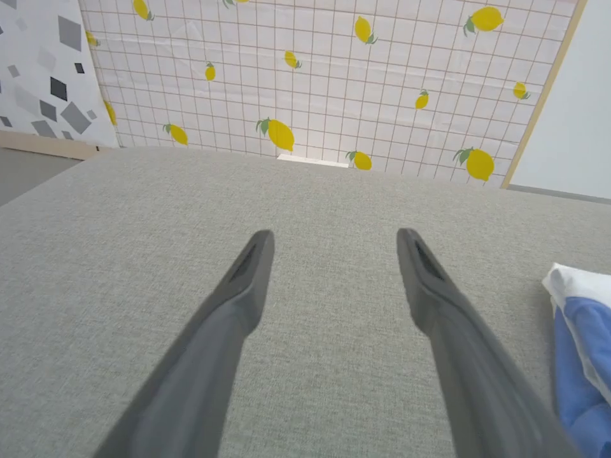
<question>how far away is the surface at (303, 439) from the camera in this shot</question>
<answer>16.7 cm</answer>
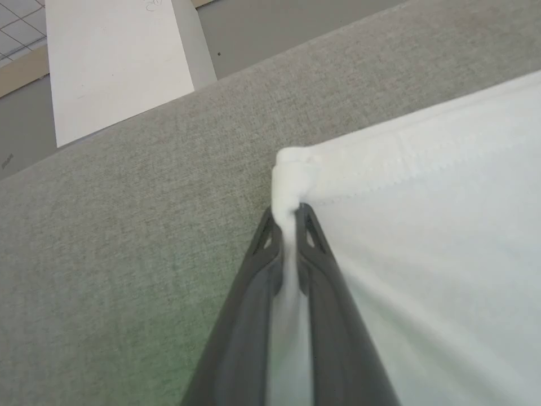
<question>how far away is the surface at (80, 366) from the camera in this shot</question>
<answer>10.5 cm</answer>
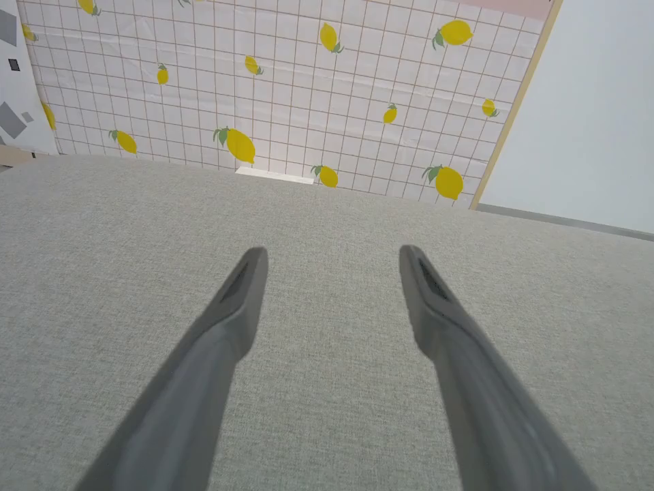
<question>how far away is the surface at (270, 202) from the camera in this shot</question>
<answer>38.7 cm</answer>
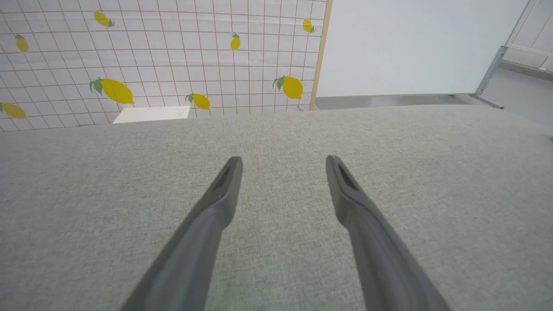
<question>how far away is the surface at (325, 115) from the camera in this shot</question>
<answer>30.6 cm</answer>
